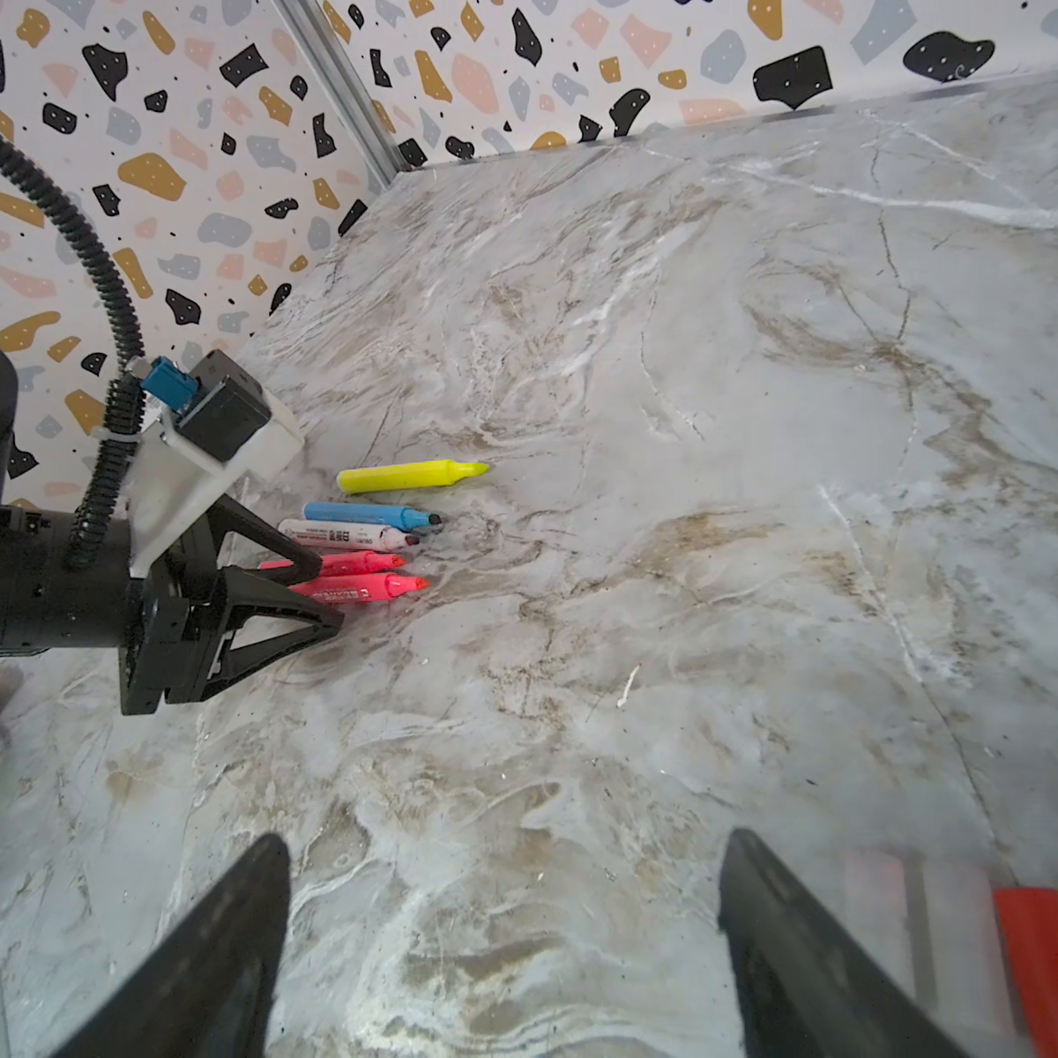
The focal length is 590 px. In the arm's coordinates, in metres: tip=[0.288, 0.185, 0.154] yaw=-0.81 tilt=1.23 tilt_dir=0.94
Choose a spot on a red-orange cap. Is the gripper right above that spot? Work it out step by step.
Red-orange cap: at (1054, 971)
Going straight down, the gripper lands at: (703, 976)
Gap right in the picture: about 0.089 m
Gap up in the picture: about -0.004 m
Picture right, in the arm's axes = (cos(yaw), sin(yaw)) = (cos(-0.81), sin(-0.81)) = (0.689, -0.724)
Picture up, in the arm's axes = (-sin(yaw), cos(yaw)) = (0.724, 0.689)
Move = gap right * picture right + gap up * picture up = 0.089 * (0.689, -0.724) + (-0.004) * (0.724, 0.689) = (0.058, -0.067) m
Target = tip + move = (0.288, 0.185) + (0.058, -0.067) = (0.346, 0.118) m
Length of the move = sqrt(0.058^2 + (-0.067)^2) = 0.089 m
Lined up (within 0.02 m)? 0.089 >= 0.02, so no
